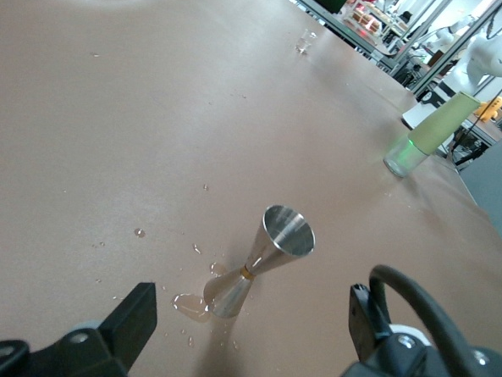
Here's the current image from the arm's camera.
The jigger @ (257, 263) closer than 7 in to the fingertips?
yep
